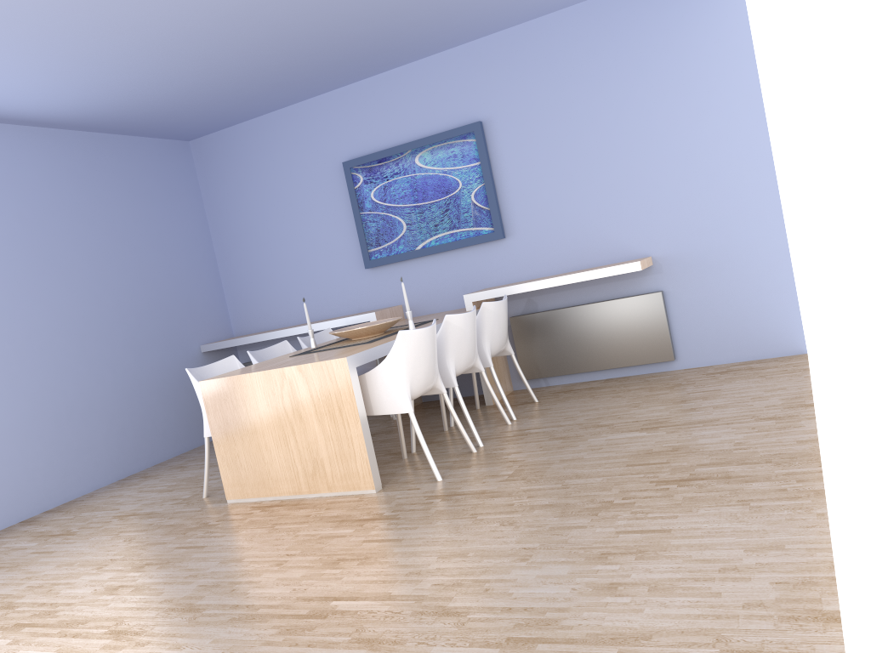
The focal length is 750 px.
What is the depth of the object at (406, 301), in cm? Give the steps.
Endpoints: (401, 279), (412, 330)
Physical size ≈ 32.8 cm
Size in the image = √((412 − 401)² + (330 − 279)²) = 52 px
Distance from the camera = focal length × physical size / size in the image = 750 × 32.8 / 52 = 473.1 cm
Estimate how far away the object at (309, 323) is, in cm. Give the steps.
Endpoints: (304, 297), (313, 348)
Physical size ≈ 34.6 cm
Size in the image = √((313 − 304)² + (348 − 297)²) = 52 px
Distance from the camera = focal length × physical size / size in the image = 750 × 34.6 / 52 = 499.0 cm
